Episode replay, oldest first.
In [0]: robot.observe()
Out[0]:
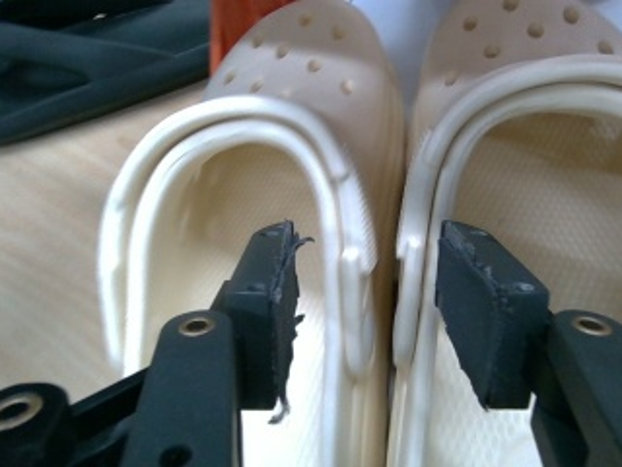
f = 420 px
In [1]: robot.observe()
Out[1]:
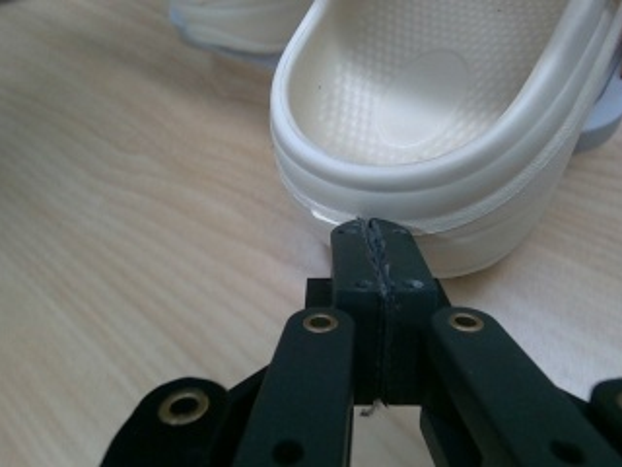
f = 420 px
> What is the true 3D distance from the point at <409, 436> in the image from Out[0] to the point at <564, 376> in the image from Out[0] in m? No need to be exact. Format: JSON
{"answer_m": 0.06}
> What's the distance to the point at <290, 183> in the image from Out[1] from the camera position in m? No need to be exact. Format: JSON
{"answer_m": 0.13}
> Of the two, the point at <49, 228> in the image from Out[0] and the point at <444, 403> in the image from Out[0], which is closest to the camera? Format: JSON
{"answer": "point at <444, 403> in the image from Out[0]"}
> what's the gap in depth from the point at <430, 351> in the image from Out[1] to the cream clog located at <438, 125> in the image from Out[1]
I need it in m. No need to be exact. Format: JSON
{"answer_m": 0.07}
